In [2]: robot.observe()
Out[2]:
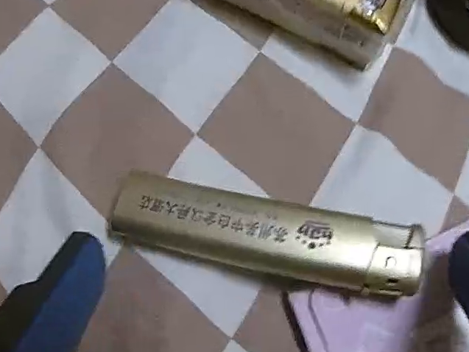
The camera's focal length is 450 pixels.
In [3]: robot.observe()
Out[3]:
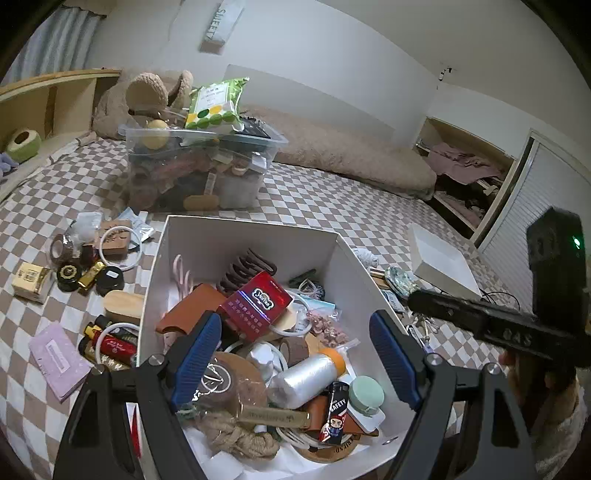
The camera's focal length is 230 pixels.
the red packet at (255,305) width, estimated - 0.057 m
